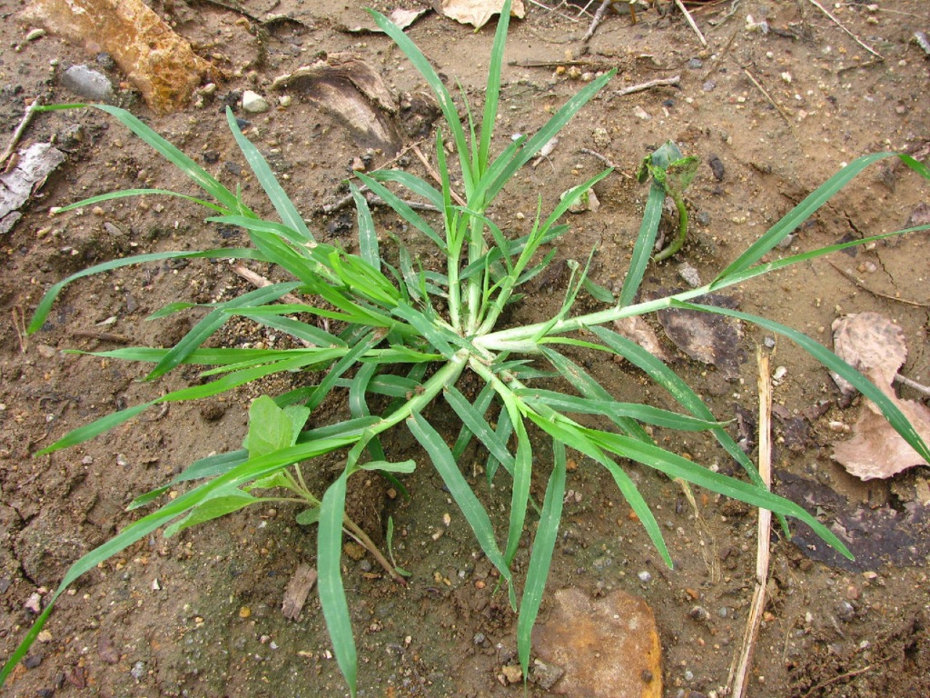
What's the fallen leaf fragment at pixel (349,97)'s width in m? Digits only.

0.019

Let me know the length of the plant stem at pixel (578,322). Report lengths in m. Digits only.

0.066

Compare the real-world size of the green grass blade at pixel (712,481) and the wooden stick at pixel (648,85). Which is larger?

green grass blade

